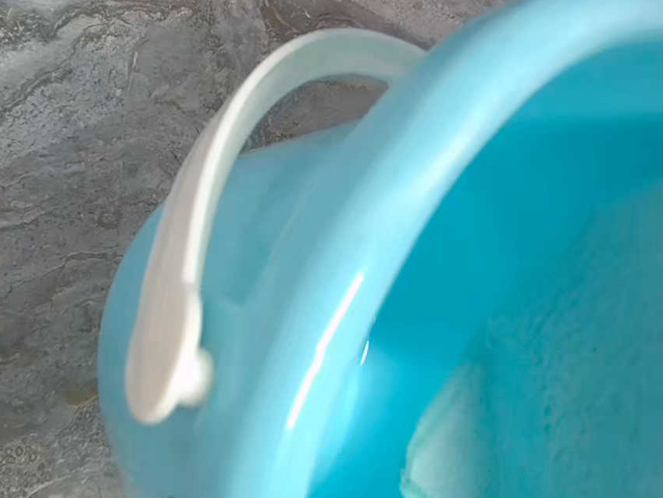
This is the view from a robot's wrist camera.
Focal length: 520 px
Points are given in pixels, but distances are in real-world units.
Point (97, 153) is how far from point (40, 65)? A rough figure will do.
Somewhere around 5 cm.

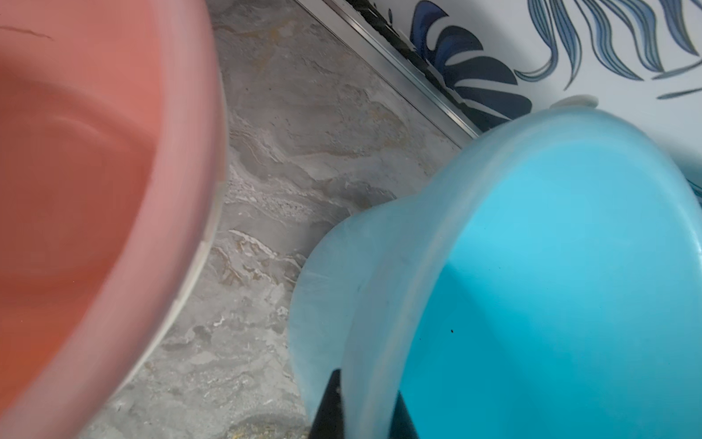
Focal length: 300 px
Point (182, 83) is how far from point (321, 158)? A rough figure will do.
Somewhere around 20 cm.

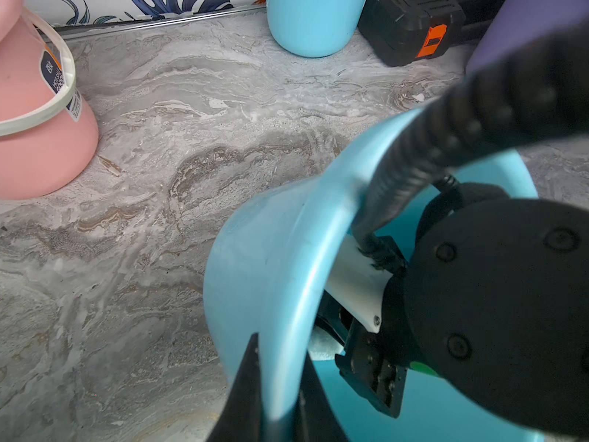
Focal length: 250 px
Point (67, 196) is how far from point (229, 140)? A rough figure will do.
Somewhere around 22 cm.

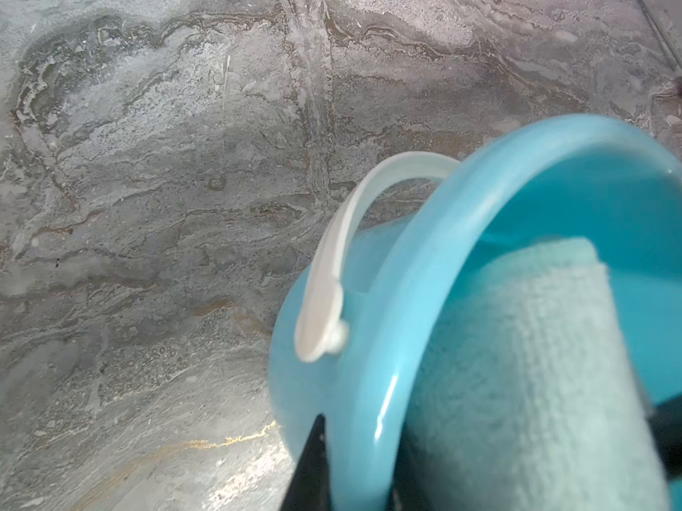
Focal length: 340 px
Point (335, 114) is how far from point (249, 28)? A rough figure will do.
Somewhere around 9 cm.

